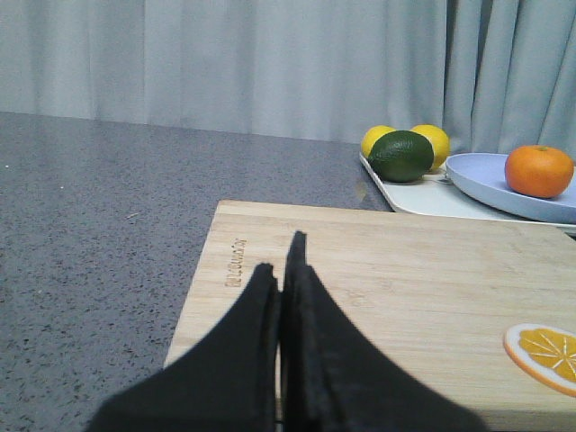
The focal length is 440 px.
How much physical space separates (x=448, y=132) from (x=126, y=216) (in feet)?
1.960

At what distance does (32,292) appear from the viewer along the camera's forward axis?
0.920 feet

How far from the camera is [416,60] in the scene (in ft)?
2.446

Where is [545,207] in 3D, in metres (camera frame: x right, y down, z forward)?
(0.260, 0.012, 0.451)

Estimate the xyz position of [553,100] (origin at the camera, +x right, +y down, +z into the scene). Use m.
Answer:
(0.461, -0.167, 0.777)

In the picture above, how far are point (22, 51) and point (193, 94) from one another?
27.6cm

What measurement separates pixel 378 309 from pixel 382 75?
567 millimetres

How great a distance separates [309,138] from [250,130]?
106mm

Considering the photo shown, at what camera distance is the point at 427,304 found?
281mm

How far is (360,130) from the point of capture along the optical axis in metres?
0.792

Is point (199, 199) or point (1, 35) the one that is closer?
point (199, 199)

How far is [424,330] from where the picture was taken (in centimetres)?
25.4

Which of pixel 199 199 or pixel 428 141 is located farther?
pixel 428 141

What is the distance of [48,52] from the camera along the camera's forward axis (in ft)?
2.368

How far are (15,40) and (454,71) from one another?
2.367ft

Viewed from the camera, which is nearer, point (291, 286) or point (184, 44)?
point (291, 286)

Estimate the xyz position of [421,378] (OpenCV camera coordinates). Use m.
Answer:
(0.065, 0.089, 0.218)

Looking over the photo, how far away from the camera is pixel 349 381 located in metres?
0.067

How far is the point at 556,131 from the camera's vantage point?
0.798 metres

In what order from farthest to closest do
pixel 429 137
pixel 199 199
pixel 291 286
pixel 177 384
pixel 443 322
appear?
pixel 429 137, pixel 199 199, pixel 443 322, pixel 291 286, pixel 177 384

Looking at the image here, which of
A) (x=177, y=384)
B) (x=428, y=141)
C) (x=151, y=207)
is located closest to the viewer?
(x=177, y=384)

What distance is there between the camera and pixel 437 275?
31.8 centimetres

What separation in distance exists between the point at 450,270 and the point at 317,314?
0.264 m
